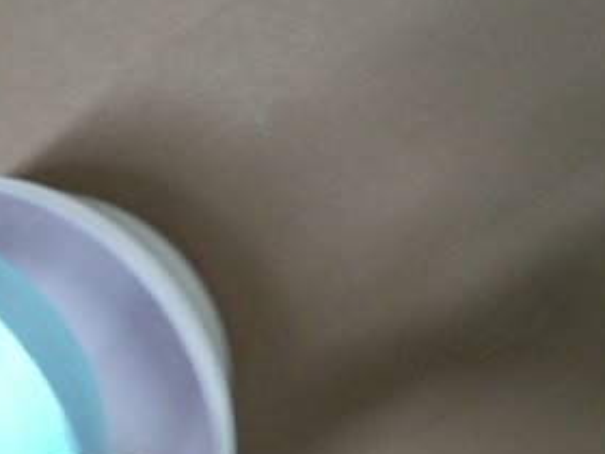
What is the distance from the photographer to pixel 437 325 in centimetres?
21.2

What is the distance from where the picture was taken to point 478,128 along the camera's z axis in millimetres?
204

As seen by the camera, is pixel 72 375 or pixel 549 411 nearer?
pixel 72 375

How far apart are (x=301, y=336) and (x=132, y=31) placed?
9.0cm

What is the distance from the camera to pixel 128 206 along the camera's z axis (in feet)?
0.723

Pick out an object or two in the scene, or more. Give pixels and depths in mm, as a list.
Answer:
- white bowl [182,284]: 212 mm

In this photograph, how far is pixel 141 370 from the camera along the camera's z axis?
0.217m

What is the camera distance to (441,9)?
20.1 centimetres

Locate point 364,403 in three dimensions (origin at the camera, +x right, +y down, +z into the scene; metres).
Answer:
(0.015, 0.044, 0.218)

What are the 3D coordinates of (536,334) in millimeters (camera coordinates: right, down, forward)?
(54, 25, 209)

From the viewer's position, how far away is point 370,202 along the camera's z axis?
21.0 centimetres

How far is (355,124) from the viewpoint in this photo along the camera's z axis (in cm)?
20.8

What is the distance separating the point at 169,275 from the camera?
0.210m

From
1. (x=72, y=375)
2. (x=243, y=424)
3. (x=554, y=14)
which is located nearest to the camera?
(x=72, y=375)

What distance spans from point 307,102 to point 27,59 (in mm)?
78

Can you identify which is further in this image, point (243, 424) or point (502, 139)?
point (243, 424)

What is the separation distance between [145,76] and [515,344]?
11.3cm

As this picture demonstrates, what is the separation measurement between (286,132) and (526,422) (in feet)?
0.296
